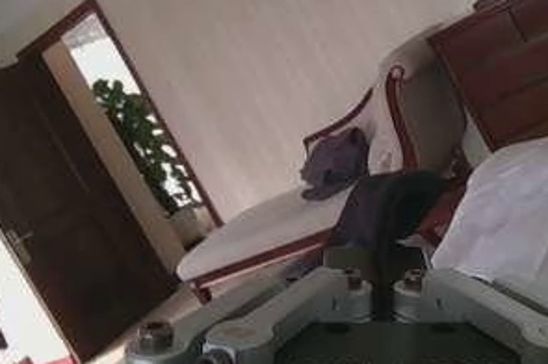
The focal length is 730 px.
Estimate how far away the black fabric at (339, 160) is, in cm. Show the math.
Physical span ~ 37.1 cm
Opposite edges: (303, 179), (366, 147)
Span in pixels = sqrt((366 - 303)**2 + (179 - 147)**2) = 71 px
Distance = focal length * physical span / span in pixels = 730 * 37.1 / 71 = 381.5 cm
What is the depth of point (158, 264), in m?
5.366
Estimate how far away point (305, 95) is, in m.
4.286
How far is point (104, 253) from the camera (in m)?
5.079
